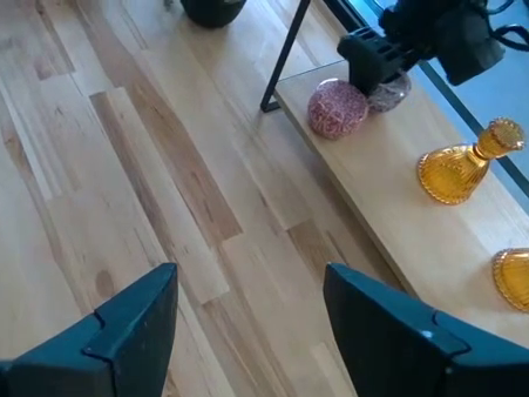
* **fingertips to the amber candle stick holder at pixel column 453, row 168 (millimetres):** 408
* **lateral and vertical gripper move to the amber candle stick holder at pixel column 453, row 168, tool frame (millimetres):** right 250, down 47
